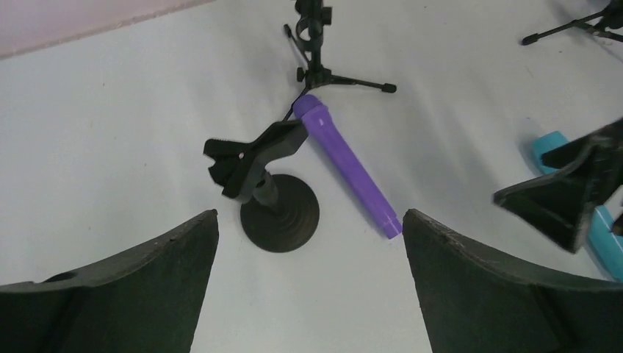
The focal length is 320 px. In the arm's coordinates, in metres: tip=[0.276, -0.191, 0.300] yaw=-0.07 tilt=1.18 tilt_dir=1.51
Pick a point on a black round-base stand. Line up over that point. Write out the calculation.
Black round-base stand: at (280, 231)
Where the gripper would land: (318, 257)
Offset right in the picture ≈ -0.050 m
Offset up in the picture ≈ 0.034 m
Picture right, in the arm's axes = (cos(yaw), sin(yaw)) = (cos(-0.07), sin(-0.07)) = (0.998, -0.070)
Picture up, in the arm's axes = (-sin(yaw), cos(yaw)) = (0.070, 0.998)
Move = offset right · picture right + offset up · picture up = -0.050 · (0.998, -0.070) + 0.034 · (0.070, 0.998) = (-0.048, 0.037) m
New position = tip + move = (0.276, -0.191) + (-0.048, 0.037) = (0.228, -0.154) m
Distance to move = √((-0.048)² + 0.037²) = 0.061 m
Lined up already (within 0.02 m)? 0.061 ≥ 0.02, so no
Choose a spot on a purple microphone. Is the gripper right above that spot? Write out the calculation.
Purple microphone: at (310, 109)
Where the gripper would land: (318, 257)
Offset right in the picture ≈ -0.008 m
Offset up in the picture ≈ 0.198 m
Picture right, in the arm's axes = (cos(yaw), sin(yaw)) = (cos(-0.07), sin(-0.07)) = (0.998, -0.070)
Picture up, in the arm's axes = (-sin(yaw), cos(yaw)) = (0.070, 0.998)
Move = offset right · picture right + offset up · picture up = -0.008 · (0.998, -0.070) + 0.198 · (0.070, 0.998) = (0.006, 0.198) m
New position = tip + move = (0.276, -0.191) + (0.006, 0.198) = (0.282, 0.007) m
Distance to move = √(0.006² + 0.198²) = 0.198 m
Lined up (within 0.02 m)? 0.198 ≥ 0.02, so no
